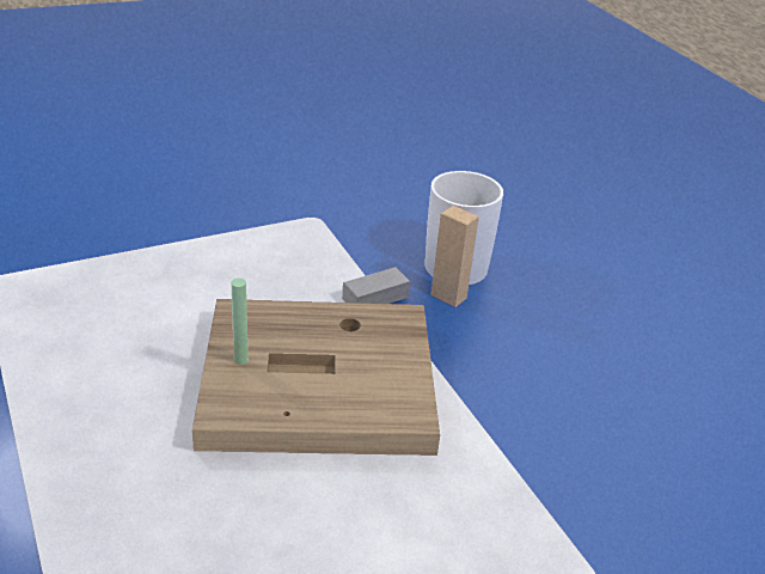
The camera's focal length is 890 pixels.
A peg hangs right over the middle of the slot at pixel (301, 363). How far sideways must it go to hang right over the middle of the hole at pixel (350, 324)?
57 millimeters
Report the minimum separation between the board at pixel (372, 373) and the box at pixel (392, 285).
10 millimeters
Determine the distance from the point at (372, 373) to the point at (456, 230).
140 millimeters
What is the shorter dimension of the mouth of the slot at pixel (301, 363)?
20 millimeters
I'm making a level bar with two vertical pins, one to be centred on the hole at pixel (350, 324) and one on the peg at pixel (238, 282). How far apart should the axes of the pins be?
88 millimeters
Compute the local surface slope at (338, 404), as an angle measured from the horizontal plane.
0 degrees
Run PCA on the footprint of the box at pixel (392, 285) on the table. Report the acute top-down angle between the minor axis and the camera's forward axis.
31 degrees
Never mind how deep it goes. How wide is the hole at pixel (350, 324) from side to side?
16 millimeters
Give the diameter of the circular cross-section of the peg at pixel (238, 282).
10 millimeters
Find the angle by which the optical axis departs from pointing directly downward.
54 degrees
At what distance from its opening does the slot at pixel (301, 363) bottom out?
10 millimeters
